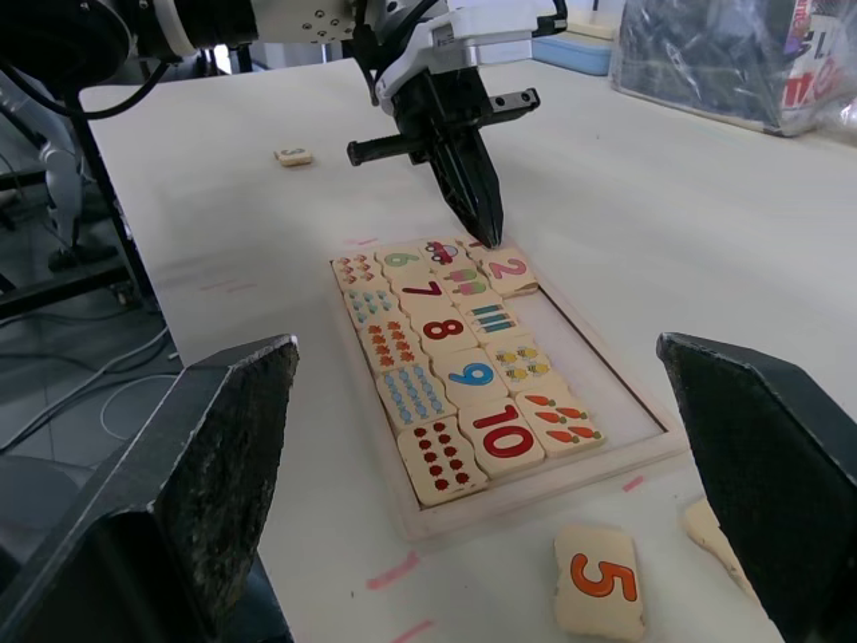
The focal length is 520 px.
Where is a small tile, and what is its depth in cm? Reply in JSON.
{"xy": [435, 452], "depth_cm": 21.5}
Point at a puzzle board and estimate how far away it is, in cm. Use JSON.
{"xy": [552, 415], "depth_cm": 22.9}
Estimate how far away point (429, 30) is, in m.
0.259
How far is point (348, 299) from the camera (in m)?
0.298
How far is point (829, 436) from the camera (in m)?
0.062
